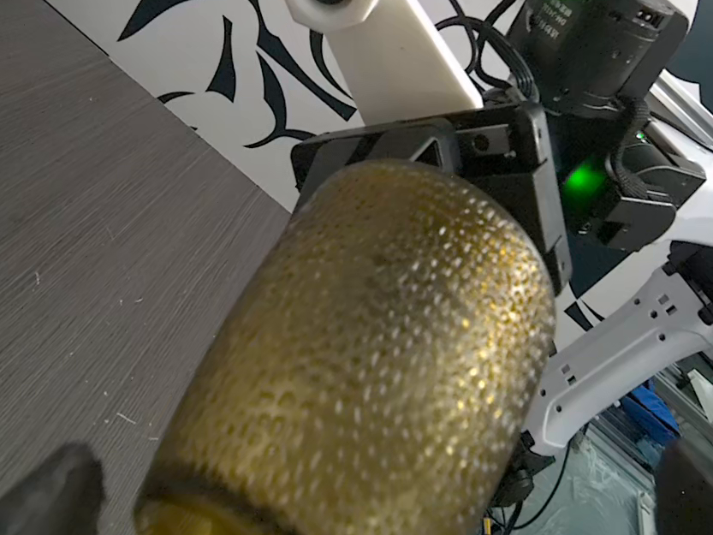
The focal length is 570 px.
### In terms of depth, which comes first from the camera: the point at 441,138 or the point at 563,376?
point at 441,138

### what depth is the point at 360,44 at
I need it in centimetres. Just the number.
19.9

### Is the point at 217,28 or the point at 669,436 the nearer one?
point at 217,28

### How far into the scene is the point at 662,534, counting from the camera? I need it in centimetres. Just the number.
10.0

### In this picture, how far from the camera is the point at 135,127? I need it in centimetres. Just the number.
72.2

